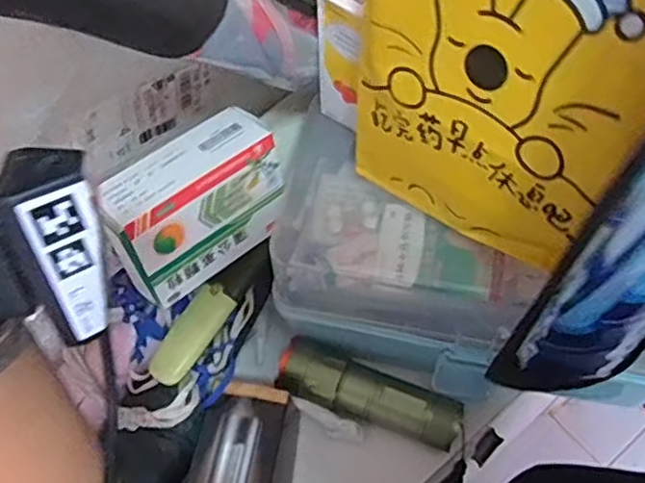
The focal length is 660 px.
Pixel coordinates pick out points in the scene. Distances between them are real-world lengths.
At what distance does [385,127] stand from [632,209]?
19.4 cm

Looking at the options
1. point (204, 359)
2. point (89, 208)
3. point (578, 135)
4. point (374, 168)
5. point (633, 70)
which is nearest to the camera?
point (89, 208)

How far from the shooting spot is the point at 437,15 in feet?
1.185

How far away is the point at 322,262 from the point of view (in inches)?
20.40

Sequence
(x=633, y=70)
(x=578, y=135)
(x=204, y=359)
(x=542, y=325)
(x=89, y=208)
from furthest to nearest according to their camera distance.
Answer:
(x=204, y=359) > (x=542, y=325) > (x=578, y=135) > (x=633, y=70) > (x=89, y=208)

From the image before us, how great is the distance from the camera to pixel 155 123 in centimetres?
55.8

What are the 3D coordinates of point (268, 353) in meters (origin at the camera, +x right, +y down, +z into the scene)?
(-0.050, 0.103, 0.607)

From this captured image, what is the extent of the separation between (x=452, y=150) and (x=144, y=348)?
30.4 cm

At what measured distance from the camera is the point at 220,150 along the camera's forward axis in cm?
50.3

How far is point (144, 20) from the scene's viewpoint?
1.073 feet

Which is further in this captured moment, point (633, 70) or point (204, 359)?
point (204, 359)

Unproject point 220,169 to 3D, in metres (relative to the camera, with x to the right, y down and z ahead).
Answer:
(-0.075, -0.053, 0.493)

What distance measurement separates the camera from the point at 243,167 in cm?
50.1

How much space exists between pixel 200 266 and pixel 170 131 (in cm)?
13.2

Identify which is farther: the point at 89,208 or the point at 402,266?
the point at 402,266

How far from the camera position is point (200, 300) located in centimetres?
55.2

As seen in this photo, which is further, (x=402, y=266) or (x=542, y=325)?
(x=402, y=266)

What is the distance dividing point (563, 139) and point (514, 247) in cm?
11.1

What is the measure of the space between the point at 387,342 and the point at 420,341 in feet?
0.099

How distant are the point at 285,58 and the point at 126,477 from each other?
0.339 metres

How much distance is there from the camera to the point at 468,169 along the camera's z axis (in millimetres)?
414

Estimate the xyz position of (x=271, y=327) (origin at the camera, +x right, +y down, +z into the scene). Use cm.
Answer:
(-4.7, 7.9, 61.2)

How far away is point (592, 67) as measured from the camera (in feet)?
1.054
